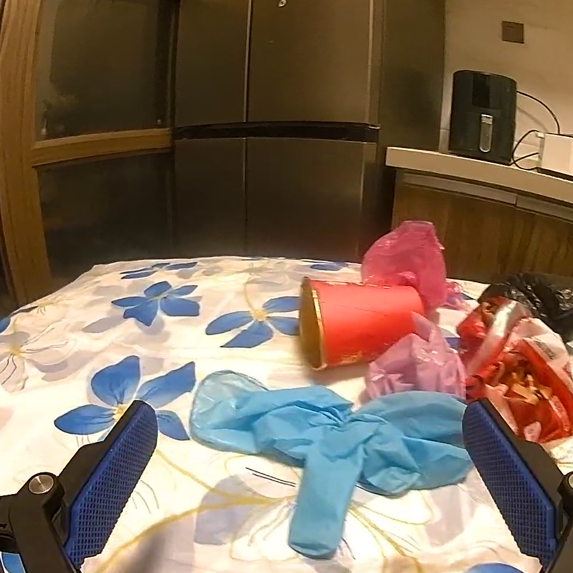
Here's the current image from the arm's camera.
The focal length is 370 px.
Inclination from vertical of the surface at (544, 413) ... 47°
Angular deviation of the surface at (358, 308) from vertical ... 56°
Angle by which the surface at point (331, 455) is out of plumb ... 72°
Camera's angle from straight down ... 68°
